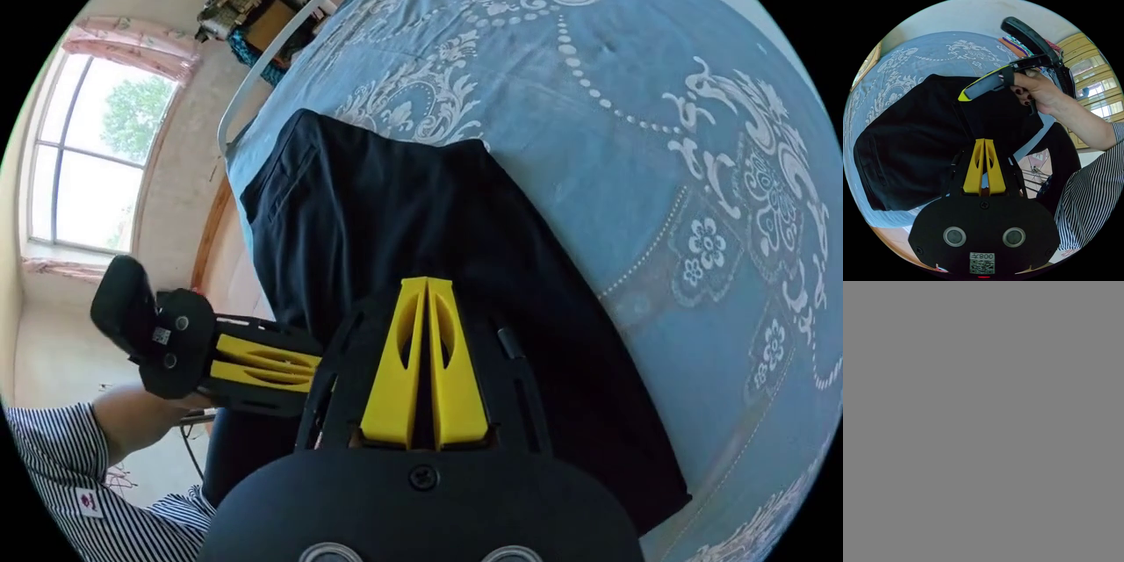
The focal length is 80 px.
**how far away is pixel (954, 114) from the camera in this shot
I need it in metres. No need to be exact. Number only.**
0.33

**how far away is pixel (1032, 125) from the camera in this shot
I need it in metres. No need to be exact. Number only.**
0.52

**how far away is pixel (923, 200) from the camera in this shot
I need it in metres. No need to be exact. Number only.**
0.23

